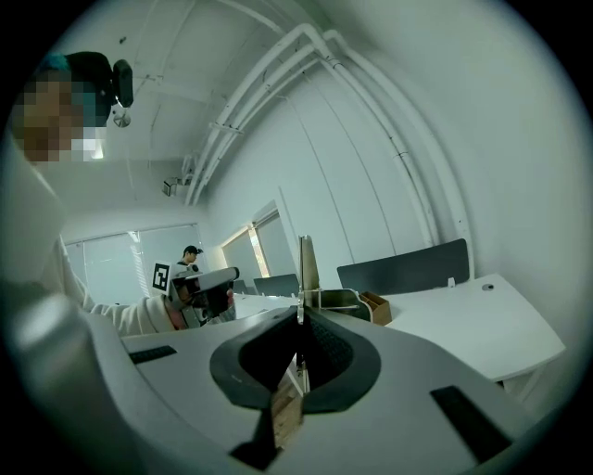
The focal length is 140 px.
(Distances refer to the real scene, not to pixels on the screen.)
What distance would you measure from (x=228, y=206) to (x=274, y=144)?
4.099 ft

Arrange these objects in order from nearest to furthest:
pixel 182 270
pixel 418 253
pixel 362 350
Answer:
pixel 362 350 < pixel 182 270 < pixel 418 253

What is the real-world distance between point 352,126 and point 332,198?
22.48 inches

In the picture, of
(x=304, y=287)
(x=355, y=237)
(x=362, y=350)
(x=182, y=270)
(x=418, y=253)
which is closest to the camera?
(x=362, y=350)

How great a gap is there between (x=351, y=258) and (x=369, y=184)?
0.545 metres

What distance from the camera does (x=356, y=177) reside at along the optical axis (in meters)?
0.884

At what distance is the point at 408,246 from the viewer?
74.3 centimetres

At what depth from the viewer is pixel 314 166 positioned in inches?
42.00

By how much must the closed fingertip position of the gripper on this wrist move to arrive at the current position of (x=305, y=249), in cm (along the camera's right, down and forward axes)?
(1.5, -4.1, 3.1)

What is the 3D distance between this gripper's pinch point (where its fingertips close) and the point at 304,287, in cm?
2.3

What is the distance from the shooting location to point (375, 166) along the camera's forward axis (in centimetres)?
79.1

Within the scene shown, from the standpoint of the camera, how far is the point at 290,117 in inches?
44.13

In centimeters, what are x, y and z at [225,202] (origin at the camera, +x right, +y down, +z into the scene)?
(-117.0, -56.7, 210.8)

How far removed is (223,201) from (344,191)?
1992mm

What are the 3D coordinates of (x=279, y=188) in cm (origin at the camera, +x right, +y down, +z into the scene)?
(-17.3, -48.1, 133.5)

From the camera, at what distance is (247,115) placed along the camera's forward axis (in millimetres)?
1238

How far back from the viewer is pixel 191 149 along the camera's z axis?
6.511 ft

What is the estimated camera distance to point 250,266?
210.2cm

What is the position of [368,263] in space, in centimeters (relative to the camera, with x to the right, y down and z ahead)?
(45.0, 16.8, 81.2)

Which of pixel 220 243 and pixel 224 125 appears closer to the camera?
pixel 224 125

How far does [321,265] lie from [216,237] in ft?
7.499

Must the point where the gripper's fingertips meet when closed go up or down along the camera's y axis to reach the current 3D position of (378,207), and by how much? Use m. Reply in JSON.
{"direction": "up", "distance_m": 0.249}

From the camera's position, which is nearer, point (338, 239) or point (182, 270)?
point (182, 270)

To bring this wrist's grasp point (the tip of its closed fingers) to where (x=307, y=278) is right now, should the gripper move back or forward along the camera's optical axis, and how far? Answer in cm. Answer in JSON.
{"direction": "forward", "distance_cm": 2.0}

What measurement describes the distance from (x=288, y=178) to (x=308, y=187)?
0.802ft

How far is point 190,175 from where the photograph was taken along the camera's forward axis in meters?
1.906

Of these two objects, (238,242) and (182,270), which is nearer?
(182,270)
